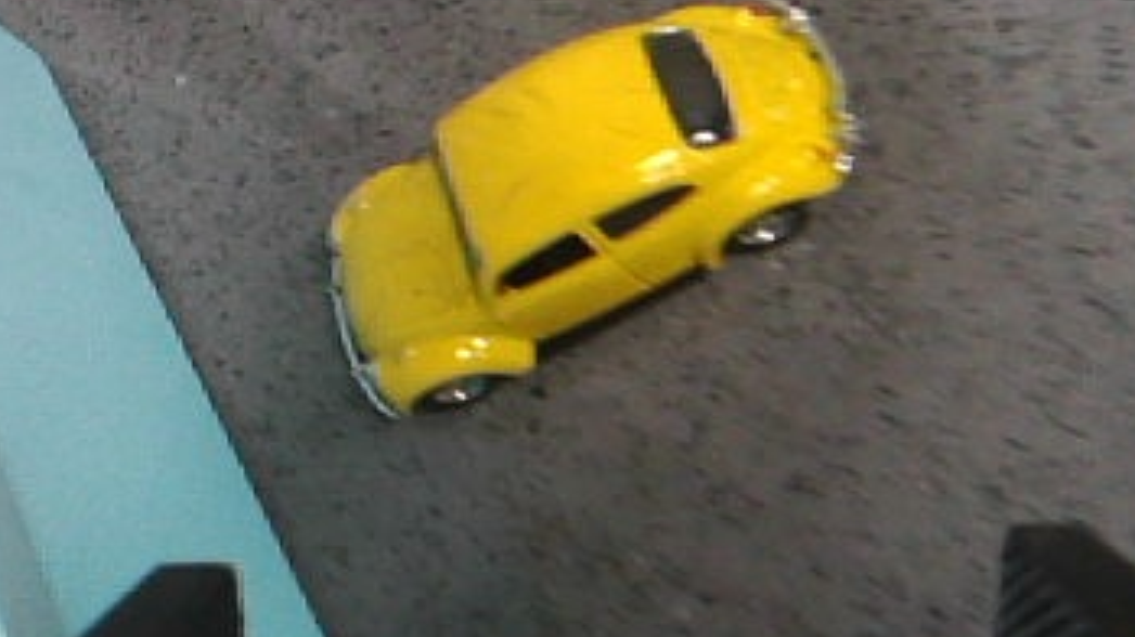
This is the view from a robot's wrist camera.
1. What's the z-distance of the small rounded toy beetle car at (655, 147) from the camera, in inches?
About 11.0 in from the camera.
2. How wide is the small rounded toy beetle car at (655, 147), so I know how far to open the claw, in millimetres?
Around 48 mm across.
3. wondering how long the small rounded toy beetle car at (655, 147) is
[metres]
About 0.111 m, I think.
